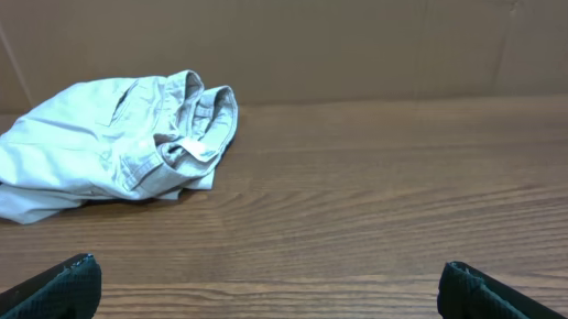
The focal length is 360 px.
Input: Is the spot at pixel 247,264 further back in the scene than the brown cardboard wall @ 271,15?
Output: No.
Input: What's the distance from my viewpoint to the spot at pixel 53,265? No need to be exact. Tell me briefly.
Output: About 0.32 meters from the camera.
Input: depth from camera for the spot at pixel 229,245
No need to be exact. Answer in a sentence.
Output: That's 0.34 meters.
Input: How far are the brown cardboard wall @ 271,15 and the spot at pixel 346,256 from each other? No need to be exact. Tell me briefly.
Output: Straight line: 0.39 meters.
Input: Is the spot at pixel 343,240 more distant from the camera than 0.7 meters?
Output: No.
Input: In terms of distance to the camera, which is greater: the spot at pixel 280,160 or the spot at pixel 111,241? Tell me briefly.
Output: Probably the spot at pixel 280,160.
Input: 0.7 meters: is the spot at pixel 346,256 farther than that from the camera?
Output: No.
